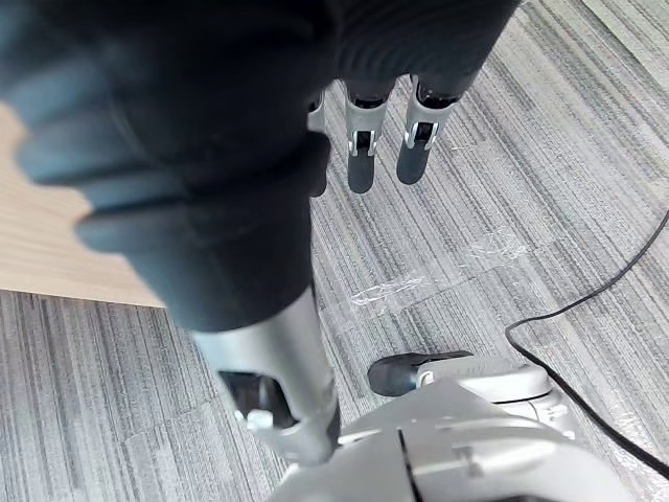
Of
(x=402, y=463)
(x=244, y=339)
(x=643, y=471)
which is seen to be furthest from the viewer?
(x=643, y=471)

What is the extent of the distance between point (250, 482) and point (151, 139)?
687 mm

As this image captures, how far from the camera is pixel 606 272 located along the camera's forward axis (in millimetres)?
509

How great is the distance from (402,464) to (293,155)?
0.095 meters

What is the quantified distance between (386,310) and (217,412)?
1.256 feet

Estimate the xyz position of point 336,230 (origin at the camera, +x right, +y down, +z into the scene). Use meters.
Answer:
(0.022, -0.068, 0.638)

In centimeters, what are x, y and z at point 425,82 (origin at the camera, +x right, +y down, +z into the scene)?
(3.8, -6.8, 11.9)

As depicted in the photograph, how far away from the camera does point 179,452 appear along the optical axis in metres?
0.623

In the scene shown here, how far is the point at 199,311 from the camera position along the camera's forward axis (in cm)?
5.3

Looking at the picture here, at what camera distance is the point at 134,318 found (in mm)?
715

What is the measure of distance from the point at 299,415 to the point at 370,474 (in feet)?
0.151

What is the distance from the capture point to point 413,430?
0.362 ft

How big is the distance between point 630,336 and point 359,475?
1.981 ft

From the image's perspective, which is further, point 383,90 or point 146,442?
point 146,442

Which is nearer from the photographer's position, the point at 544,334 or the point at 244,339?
the point at 244,339

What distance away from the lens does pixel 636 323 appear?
1.590 feet

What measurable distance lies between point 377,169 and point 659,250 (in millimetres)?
481

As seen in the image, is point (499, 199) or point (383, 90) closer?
point (383, 90)

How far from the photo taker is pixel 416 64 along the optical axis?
0.258 feet

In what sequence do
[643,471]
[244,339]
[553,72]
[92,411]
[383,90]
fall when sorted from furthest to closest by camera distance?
[92,411] → [553,72] → [643,471] → [383,90] → [244,339]

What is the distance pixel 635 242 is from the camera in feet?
1.664

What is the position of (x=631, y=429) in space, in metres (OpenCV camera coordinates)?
(0.457, 0.245, 0.461)

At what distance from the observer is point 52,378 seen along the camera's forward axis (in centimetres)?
74.2
